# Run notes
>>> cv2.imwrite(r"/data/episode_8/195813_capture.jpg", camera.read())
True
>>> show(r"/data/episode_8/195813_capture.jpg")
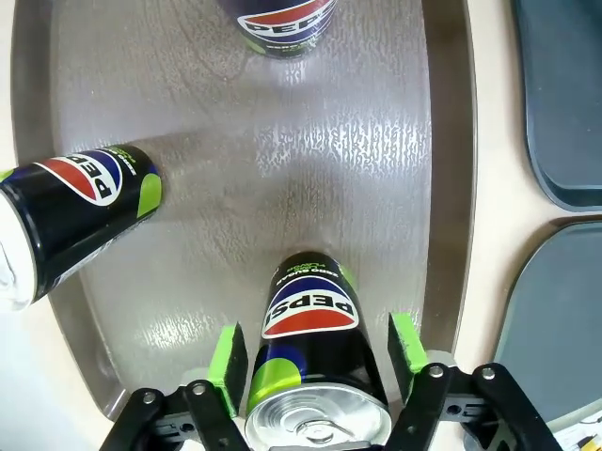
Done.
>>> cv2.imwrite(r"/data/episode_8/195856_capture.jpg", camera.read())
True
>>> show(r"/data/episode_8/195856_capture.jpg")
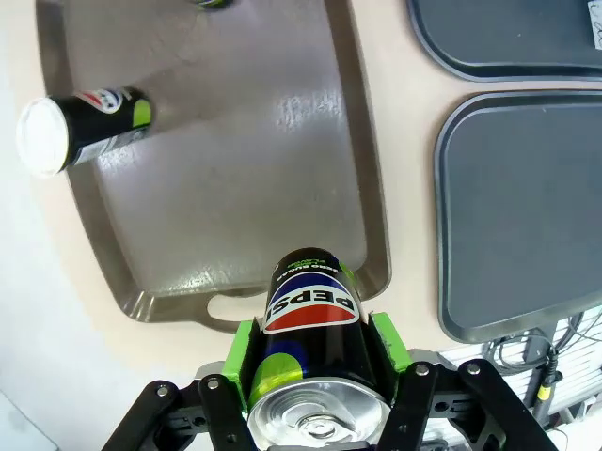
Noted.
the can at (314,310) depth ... 14 centimetres.
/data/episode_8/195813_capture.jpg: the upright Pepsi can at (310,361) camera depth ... 11 centimetres.
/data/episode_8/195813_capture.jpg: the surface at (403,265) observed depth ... 21 centimetres.
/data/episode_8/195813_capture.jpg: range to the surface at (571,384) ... 26 centimetres.
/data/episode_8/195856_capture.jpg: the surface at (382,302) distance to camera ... 34 centimetres.
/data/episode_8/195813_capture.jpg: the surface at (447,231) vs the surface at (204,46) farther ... The surface at (447,231).
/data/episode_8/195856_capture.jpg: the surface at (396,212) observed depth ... 30 centimetres.
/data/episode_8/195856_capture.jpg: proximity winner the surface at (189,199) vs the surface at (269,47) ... The surface at (269,47).
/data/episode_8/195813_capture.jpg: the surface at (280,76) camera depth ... 18 centimetres.
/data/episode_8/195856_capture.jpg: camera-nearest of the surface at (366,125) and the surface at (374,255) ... The surface at (366,125).
